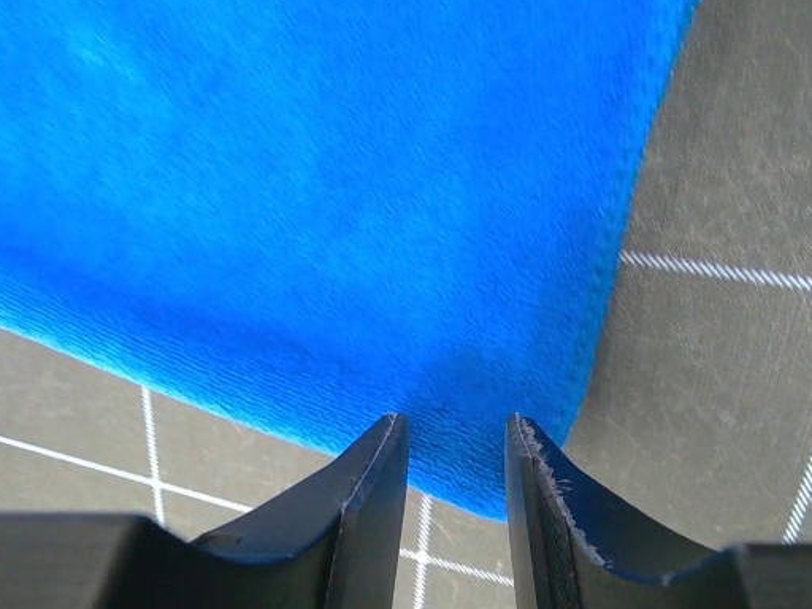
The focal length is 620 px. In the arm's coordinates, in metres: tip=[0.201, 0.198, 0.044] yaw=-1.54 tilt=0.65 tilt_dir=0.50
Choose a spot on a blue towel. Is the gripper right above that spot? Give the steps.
Blue towel: pixel (313, 206)
Spot straight below the gripper: (479, 404)
Error right in the image ≈ -0.047 m
Error up in the image ≈ 0.050 m
Image right, in the arm's axes = (cos(yaw), sin(yaw)) = (cos(-1.54), sin(-1.54)) = (0.031, -1.000)
Image up, in the arm's axes = (-sin(yaw), cos(yaw)) = (1.000, 0.031)
Move = error right · image right + error up · image up = -0.047 · (0.031, -1.000) + 0.050 · (1.000, 0.031) = (0.049, 0.049) m
Target = tip + move = (0.201, 0.198) + (0.049, 0.049) = (0.250, 0.247) m
Length of the move = √(0.049² + 0.049²) = 0.069 m
Lined up (within 0.02 m)? 0.069 ≥ 0.02, so no
